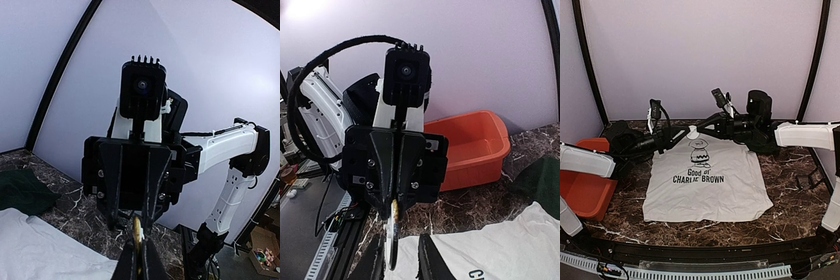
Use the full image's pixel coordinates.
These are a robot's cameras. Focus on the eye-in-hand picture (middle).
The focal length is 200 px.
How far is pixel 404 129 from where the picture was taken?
19.8 centimetres

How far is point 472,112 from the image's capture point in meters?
0.647

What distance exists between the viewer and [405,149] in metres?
0.154

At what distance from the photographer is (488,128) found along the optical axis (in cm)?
62.7

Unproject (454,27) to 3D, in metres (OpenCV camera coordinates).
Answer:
(0.115, -0.349, 0.554)

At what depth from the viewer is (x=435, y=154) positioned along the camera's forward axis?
0.203 m

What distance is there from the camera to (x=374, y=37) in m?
0.147

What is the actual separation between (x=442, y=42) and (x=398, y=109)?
1.631 feet

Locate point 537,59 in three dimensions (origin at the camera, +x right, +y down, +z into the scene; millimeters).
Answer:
(412, -275, 576)

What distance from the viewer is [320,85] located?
33.9 cm

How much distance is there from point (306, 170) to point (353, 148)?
0.942 meters

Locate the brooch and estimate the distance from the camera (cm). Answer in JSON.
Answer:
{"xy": [390, 245], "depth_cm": 9.1}

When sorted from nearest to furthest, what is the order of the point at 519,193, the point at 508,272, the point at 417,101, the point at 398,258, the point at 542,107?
the point at 417,101 < the point at 508,272 < the point at 398,258 < the point at 519,193 < the point at 542,107

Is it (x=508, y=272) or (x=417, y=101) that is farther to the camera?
(x=508, y=272)

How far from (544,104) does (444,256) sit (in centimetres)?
63.0

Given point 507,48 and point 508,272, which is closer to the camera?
point 508,272

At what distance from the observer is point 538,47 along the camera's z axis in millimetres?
556

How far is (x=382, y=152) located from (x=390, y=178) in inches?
1.08
